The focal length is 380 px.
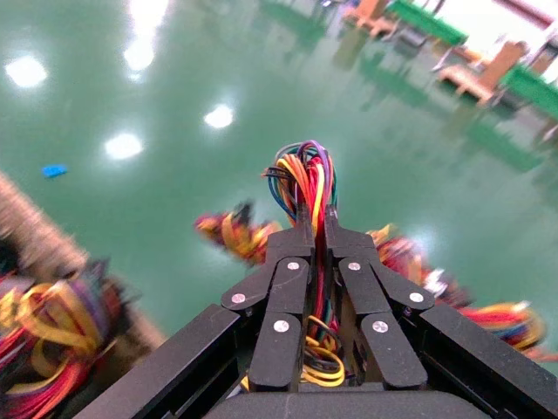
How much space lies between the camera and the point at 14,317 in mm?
232

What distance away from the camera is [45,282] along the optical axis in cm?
31.0

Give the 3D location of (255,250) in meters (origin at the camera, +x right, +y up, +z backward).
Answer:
(-0.019, -0.034, -0.317)

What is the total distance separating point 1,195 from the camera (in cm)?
31.8

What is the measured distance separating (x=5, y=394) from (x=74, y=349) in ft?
0.136

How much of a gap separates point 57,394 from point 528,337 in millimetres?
339

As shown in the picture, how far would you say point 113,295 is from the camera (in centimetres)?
26.4

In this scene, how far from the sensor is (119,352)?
28.4 cm

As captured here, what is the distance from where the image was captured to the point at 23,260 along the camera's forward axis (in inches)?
12.51

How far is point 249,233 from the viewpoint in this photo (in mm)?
316

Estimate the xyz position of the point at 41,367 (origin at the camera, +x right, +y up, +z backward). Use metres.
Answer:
(-0.161, -0.108, -0.260)

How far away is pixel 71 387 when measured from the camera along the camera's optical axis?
256 mm

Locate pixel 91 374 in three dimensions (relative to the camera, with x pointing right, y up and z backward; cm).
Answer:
(-13.6, -12.0, -27.6)

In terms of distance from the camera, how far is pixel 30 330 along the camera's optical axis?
0.229m
